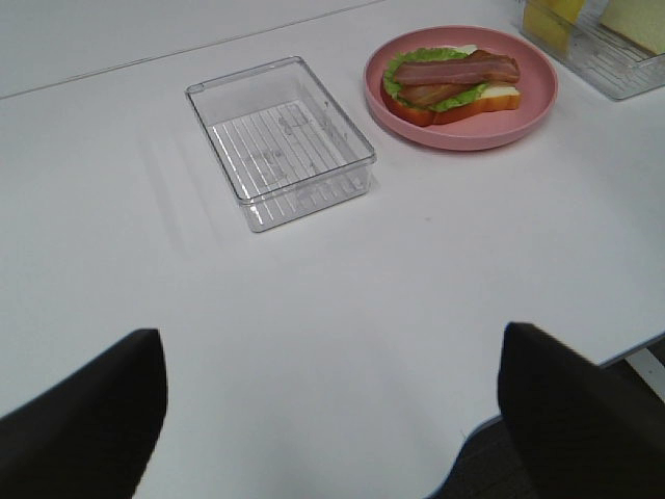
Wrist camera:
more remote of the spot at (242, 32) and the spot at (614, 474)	spot at (242, 32)
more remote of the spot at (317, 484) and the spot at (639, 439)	spot at (317, 484)
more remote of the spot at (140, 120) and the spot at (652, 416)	spot at (140, 120)
